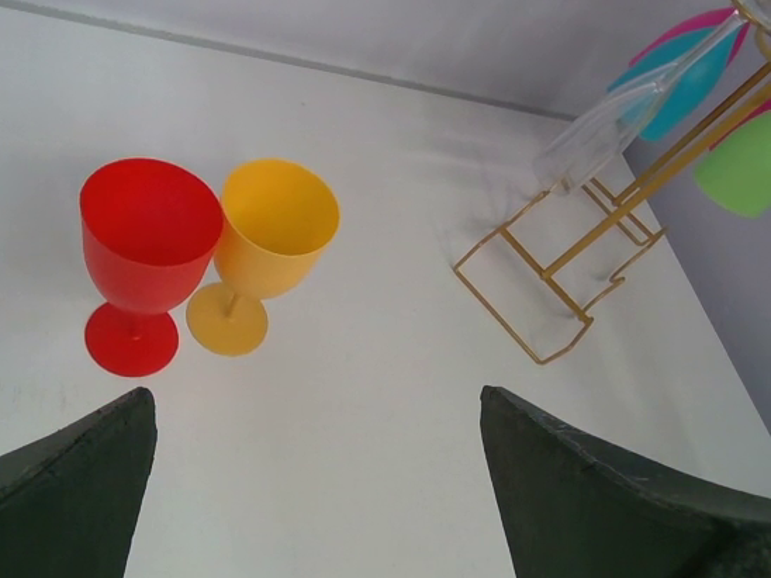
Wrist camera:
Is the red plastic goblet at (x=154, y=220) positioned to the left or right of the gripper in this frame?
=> left
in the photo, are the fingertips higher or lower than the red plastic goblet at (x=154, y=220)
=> lower
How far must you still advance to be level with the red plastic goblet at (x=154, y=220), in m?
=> approximately 0.217 m
